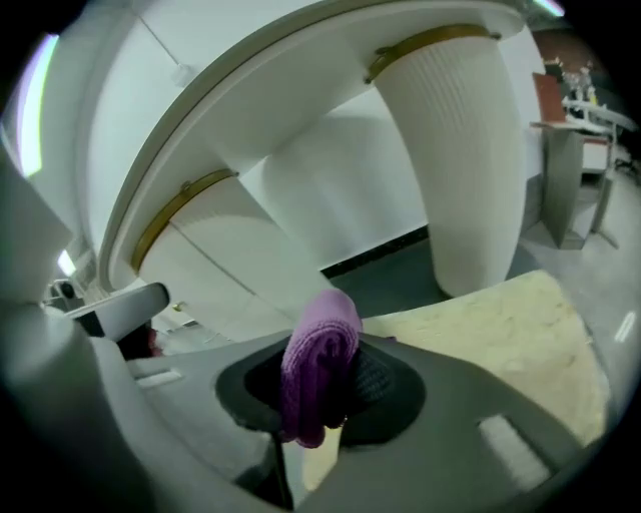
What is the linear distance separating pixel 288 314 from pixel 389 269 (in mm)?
574

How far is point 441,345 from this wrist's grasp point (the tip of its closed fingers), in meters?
0.135

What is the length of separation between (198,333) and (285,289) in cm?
206.3

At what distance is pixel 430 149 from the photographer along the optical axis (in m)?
0.208

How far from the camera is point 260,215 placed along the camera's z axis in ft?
1.192

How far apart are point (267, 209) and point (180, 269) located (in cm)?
52.1

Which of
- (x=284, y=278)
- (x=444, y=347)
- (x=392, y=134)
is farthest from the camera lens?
(x=392, y=134)

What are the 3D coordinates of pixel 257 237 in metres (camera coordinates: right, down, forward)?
(-0.142, -0.041, 0.330)

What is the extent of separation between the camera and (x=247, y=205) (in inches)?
12.95

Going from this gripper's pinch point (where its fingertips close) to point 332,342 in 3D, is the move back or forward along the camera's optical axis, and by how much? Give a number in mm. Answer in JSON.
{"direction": "back", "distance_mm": 26}

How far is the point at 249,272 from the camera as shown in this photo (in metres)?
0.305

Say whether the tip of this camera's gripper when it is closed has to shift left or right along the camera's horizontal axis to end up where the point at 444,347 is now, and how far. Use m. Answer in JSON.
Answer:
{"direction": "right", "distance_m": 0.131}

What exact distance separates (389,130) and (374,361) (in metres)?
0.688

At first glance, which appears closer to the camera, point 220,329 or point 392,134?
point 220,329

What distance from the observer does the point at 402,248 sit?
76.4 centimetres

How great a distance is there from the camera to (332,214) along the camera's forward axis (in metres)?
0.683

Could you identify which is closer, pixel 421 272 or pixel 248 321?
pixel 248 321

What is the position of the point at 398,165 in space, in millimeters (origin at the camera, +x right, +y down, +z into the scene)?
(317, -367, 523)

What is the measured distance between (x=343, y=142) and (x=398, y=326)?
61.2cm

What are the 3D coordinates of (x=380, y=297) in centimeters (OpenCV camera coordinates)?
(27.9, 19.2, 66.6)

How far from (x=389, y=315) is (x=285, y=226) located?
2.151 feet

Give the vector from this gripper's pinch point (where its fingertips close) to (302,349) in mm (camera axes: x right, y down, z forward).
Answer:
(-2, -3, -33)

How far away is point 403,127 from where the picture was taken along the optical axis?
22.4 cm

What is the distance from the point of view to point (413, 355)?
65 millimetres

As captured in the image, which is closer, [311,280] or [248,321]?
[248,321]

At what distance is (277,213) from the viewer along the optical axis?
0.697 meters

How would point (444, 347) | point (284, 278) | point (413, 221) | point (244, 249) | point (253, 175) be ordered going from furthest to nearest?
point (413, 221)
point (253, 175)
point (284, 278)
point (244, 249)
point (444, 347)
